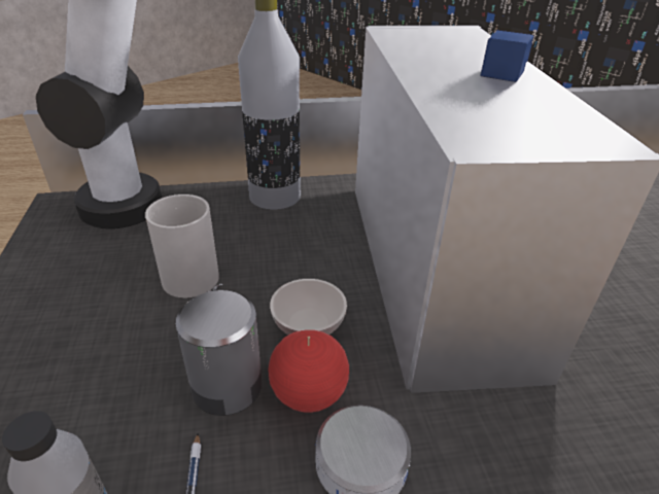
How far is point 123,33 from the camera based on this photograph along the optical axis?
0.614 meters

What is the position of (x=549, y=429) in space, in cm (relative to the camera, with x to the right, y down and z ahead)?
(22.0, 18.3, 49.2)

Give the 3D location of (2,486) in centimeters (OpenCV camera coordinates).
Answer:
(-29.1, 21.3, 43.0)

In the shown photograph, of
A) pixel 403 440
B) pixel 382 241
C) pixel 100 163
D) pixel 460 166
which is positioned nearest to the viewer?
pixel 460 166

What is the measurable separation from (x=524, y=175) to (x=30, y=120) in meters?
0.824

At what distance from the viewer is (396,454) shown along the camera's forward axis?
0.428m

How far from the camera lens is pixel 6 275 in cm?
65.7

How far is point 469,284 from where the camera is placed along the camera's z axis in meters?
0.435

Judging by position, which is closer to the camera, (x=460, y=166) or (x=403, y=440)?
(x=460, y=166)

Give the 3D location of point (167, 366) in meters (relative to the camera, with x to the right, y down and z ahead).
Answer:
(-0.181, 0.134, 0.541)

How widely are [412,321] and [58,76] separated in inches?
21.36

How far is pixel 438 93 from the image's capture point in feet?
1.583

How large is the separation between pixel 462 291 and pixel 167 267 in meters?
0.361

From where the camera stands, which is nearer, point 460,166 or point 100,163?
point 460,166

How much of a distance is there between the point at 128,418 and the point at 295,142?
1.496 feet

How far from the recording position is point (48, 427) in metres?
0.329

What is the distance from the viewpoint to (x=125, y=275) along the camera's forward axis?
664 mm

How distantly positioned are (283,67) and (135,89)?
8.78 inches

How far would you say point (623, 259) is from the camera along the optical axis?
0.721m

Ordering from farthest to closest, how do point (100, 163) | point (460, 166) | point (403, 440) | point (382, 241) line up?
1. point (100, 163)
2. point (382, 241)
3. point (403, 440)
4. point (460, 166)

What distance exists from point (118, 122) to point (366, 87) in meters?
0.356

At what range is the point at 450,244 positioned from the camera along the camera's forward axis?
0.406 metres
